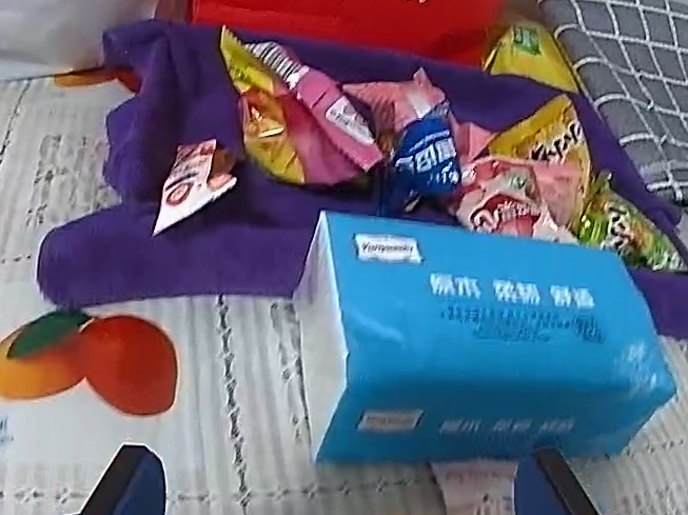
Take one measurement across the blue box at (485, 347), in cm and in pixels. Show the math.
Physical size: about 9.4 cm
Edge pixels: (484, 234), (487, 456)
Apparent size = sqrt((487 - 484)^2 + (456 - 234)^2) = 222 px
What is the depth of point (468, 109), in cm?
46.1
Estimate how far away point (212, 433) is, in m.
0.248
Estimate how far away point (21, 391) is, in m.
0.236
